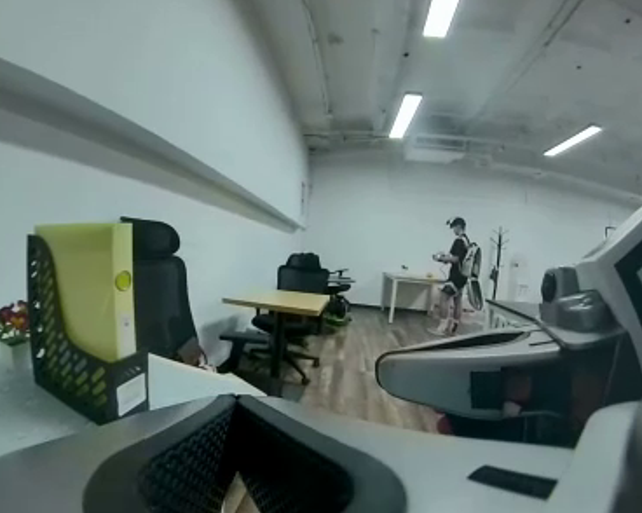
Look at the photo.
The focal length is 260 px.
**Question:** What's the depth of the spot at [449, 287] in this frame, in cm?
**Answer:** It's 414.8 cm away.

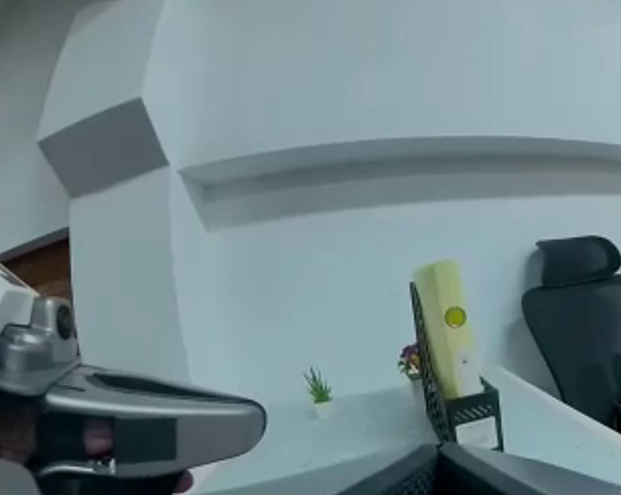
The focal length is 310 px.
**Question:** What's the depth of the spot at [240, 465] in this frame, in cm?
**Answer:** It's 56.7 cm away.

